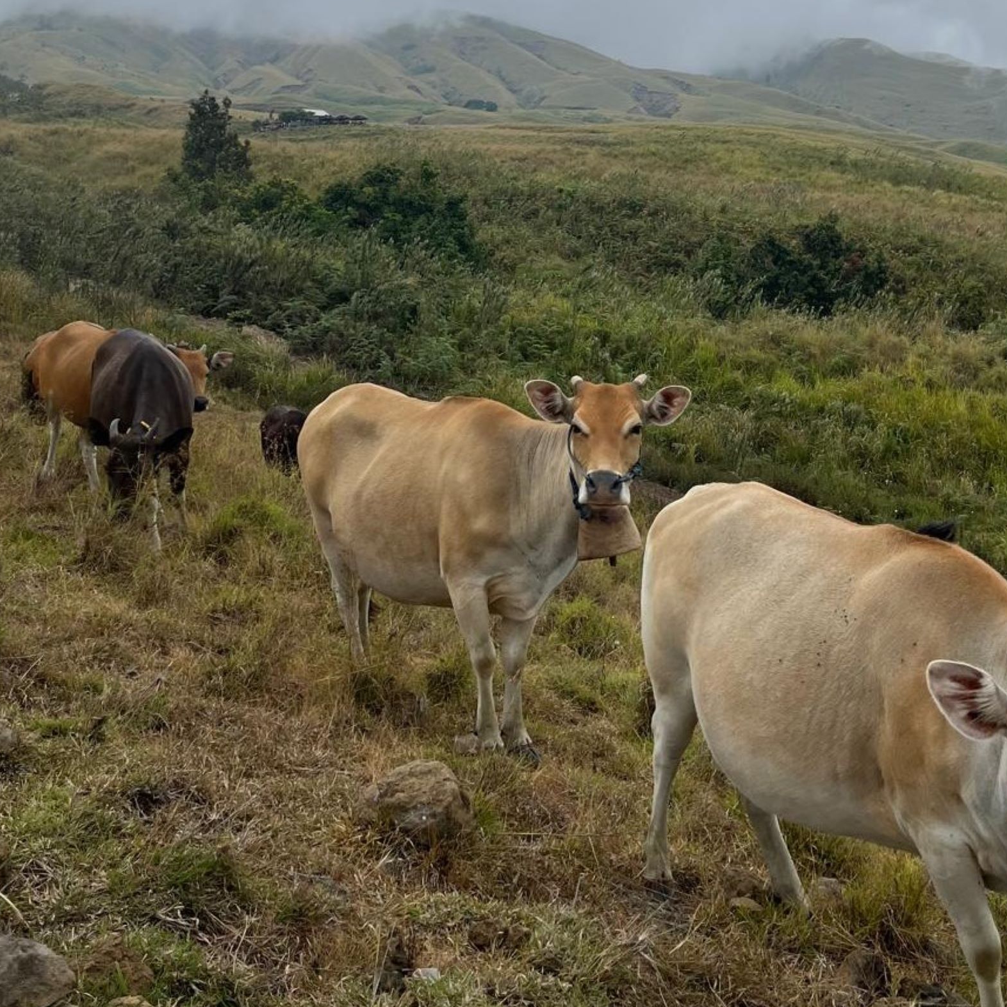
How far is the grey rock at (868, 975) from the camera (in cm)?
428.1
